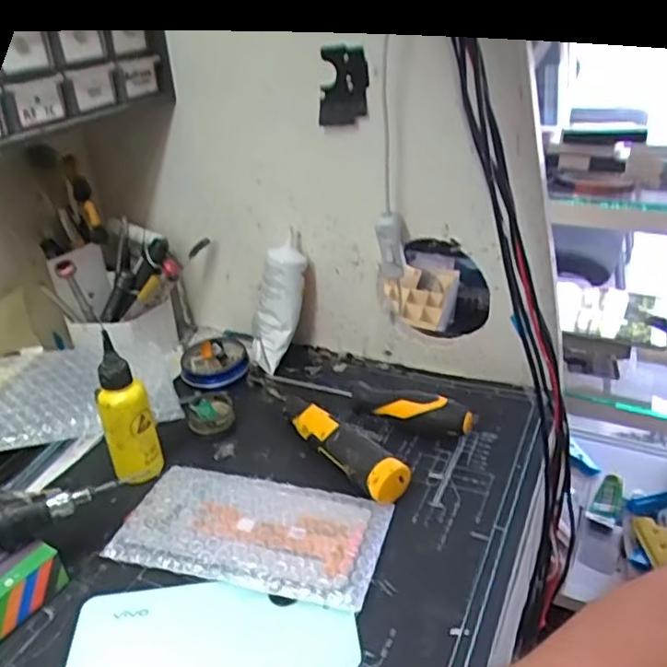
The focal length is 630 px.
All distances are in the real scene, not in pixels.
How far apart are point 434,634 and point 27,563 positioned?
0.794 feet

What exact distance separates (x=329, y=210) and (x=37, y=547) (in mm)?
328

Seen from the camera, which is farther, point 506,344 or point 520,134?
point 506,344

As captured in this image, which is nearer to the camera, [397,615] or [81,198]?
[397,615]

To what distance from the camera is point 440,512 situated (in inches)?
16.91

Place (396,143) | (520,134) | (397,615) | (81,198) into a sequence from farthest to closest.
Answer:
1. (81,198)
2. (396,143)
3. (520,134)
4. (397,615)

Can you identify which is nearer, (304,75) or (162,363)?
(304,75)

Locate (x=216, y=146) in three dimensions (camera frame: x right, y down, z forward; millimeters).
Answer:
(-103, -164, 550)

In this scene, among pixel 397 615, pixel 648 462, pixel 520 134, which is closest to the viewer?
pixel 397 615

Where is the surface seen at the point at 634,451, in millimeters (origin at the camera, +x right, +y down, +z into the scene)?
(560, 220, 1168)

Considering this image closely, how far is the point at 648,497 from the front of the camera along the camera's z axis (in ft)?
3.37

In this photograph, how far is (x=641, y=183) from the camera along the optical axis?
2.548 feet

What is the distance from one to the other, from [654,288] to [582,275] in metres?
0.43

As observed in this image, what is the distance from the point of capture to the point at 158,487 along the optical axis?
1.486ft

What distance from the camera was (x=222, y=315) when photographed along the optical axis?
647mm

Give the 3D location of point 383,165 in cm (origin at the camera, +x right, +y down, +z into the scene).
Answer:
(3.7, -12.4, 46.4)

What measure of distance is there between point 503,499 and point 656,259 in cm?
79.3

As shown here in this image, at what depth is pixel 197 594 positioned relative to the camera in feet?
1.25

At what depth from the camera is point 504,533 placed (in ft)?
1.35

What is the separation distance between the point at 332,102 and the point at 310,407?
234 mm

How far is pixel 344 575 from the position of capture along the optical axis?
376 millimetres

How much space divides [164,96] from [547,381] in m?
0.40

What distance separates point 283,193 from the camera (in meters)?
0.54
